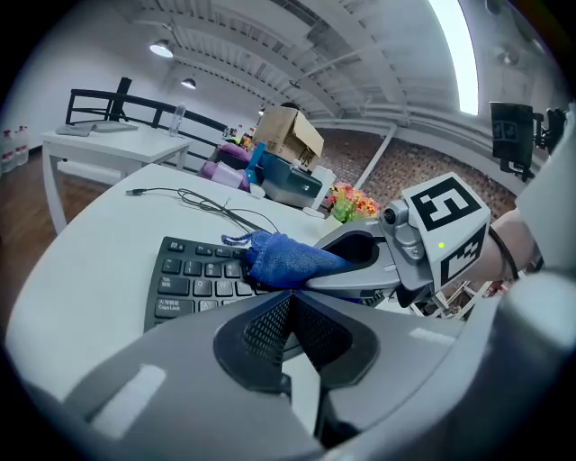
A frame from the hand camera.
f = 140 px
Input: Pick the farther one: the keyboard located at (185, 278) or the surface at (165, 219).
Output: The surface at (165, 219).
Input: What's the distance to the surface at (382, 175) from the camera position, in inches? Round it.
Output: 77 inches.
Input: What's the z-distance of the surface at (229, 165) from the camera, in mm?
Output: 472 millimeters.
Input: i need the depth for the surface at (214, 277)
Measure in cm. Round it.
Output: 11 centimeters.
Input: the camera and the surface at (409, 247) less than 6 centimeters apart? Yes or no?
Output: No.
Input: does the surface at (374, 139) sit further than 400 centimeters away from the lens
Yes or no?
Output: No.
